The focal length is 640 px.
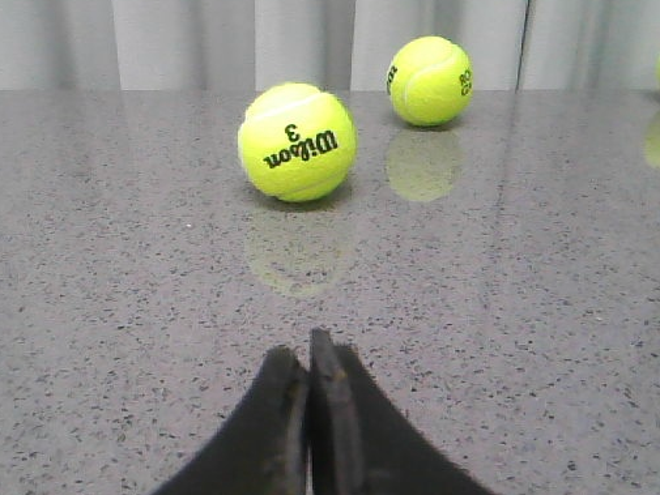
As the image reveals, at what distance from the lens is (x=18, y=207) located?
400 millimetres

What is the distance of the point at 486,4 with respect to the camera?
0.62 metres

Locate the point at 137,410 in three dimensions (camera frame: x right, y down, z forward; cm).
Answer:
(-6.8, 5.8, 22.7)

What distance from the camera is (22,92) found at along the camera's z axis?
67.8 cm

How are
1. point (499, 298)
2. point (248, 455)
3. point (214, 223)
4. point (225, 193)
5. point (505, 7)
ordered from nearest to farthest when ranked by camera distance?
point (248, 455) < point (499, 298) < point (214, 223) < point (225, 193) < point (505, 7)

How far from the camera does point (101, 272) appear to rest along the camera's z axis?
320mm

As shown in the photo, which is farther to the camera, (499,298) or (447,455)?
(499,298)

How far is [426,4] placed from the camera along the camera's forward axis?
0.62 meters

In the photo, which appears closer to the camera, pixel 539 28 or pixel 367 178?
pixel 367 178

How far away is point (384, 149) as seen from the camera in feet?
1.62

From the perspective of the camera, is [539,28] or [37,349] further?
[539,28]

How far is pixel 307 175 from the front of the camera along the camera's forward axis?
368 mm

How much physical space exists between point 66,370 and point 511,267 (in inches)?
8.32

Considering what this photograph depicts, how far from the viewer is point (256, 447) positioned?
8.3cm

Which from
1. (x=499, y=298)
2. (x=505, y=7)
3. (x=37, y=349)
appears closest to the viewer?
(x=37, y=349)

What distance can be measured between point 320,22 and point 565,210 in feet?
1.13

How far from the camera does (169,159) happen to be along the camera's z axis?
0.48m

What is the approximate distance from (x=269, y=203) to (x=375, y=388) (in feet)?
1.00

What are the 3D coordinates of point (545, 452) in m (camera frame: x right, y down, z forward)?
(0.069, 0.066, 0.210)

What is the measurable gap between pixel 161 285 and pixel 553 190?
255mm

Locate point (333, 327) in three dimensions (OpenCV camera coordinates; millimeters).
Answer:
(2, 34, 274)

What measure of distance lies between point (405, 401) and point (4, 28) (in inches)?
23.43
